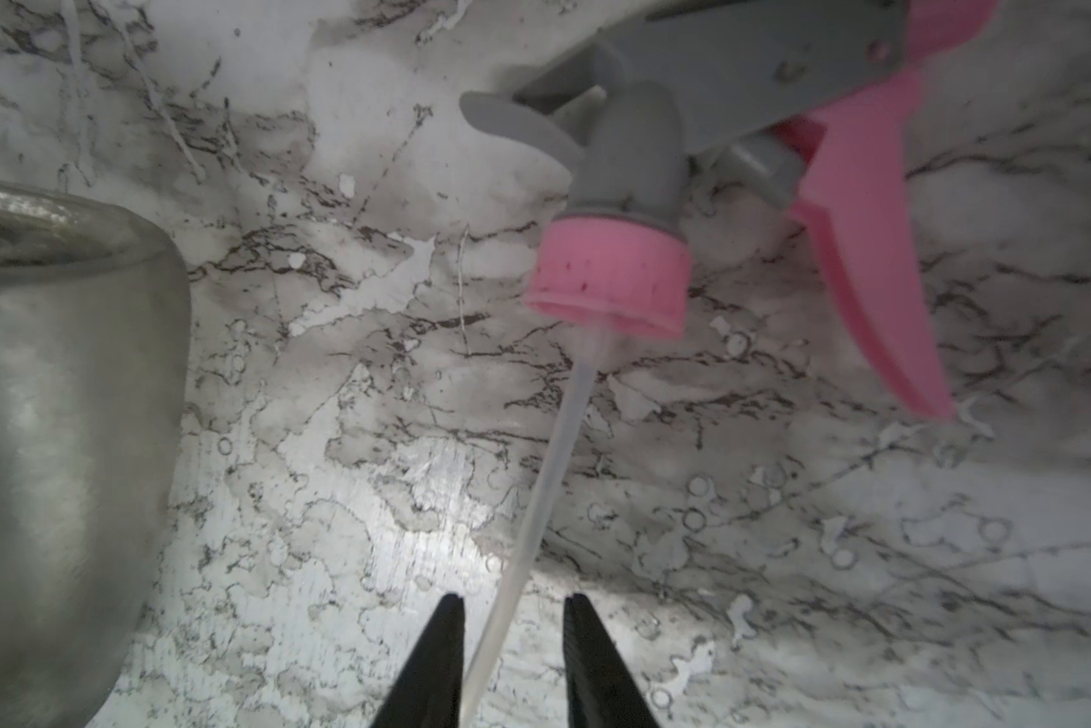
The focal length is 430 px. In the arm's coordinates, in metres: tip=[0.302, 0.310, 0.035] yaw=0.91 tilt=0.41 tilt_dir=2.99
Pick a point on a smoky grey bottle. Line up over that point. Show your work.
Smoky grey bottle: at (26, 437)
Going straight down, the gripper lands at: (535, 575)
Error right in the image ~ -0.106 m
Error up in the image ~ 0.037 m
Image right, in the arm's axes = (cos(yaw), sin(yaw)) = (cos(0.91), sin(0.91)) = (0.614, 0.790)
Image up, in the arm's axes = (-sin(yaw), cos(yaw)) = (-0.790, 0.614)
Move = error right * image right + error up * image up = -0.106 * (0.614, 0.790) + 0.037 * (-0.790, 0.614) = (-0.094, -0.061) m
Target = tip + move = (0.302, 0.310) + (-0.094, -0.061) = (0.208, 0.249) m
Length of the move = sqrt((-0.094)**2 + (-0.061)**2) = 0.112 m
Lined up before moving (within 0.02 m)? 0.112 >= 0.02, so no
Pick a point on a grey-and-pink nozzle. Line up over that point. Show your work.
Grey-and-pink nozzle: at (649, 202)
Going straight down, the gripper lands at: (535, 575)
Error right in the image ~ 0.023 m
Error up in the image ~ 0.081 m
Image right, in the arm's axes = (cos(yaw), sin(yaw)) = (cos(0.91), sin(0.91)) = (0.614, 0.790)
Image up, in the arm's axes = (-sin(yaw), cos(yaw)) = (-0.790, 0.614)
Move = error right * image right + error up * image up = 0.023 * (0.614, 0.790) + 0.081 * (-0.790, 0.614) = (-0.050, 0.068) m
Target = tip + move = (0.302, 0.310) + (-0.050, 0.068) = (0.252, 0.378) m
Length of the move = sqrt((-0.050)**2 + 0.068**2) = 0.084 m
Lined up before moving (within 0.02 m)? 0.084 >= 0.02, so no
